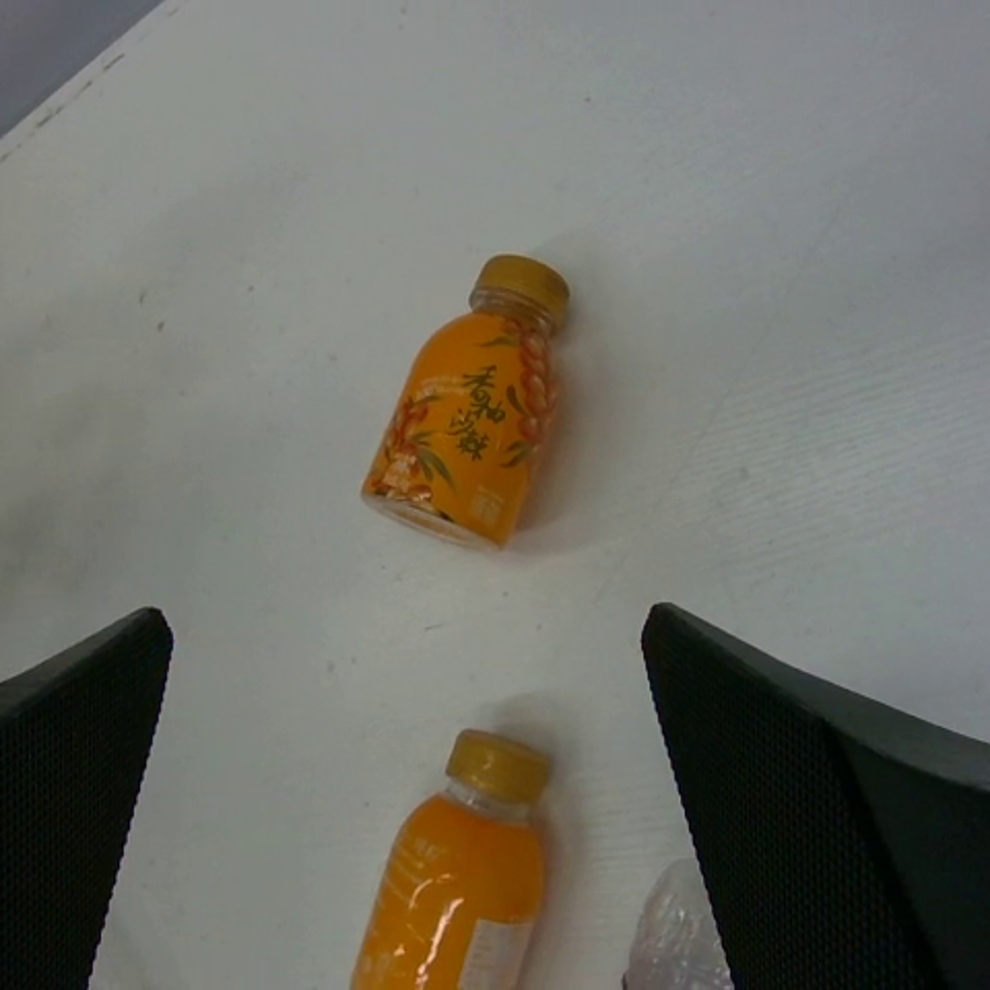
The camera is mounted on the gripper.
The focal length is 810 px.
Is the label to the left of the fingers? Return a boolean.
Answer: false
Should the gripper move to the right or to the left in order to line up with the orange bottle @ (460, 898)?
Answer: right
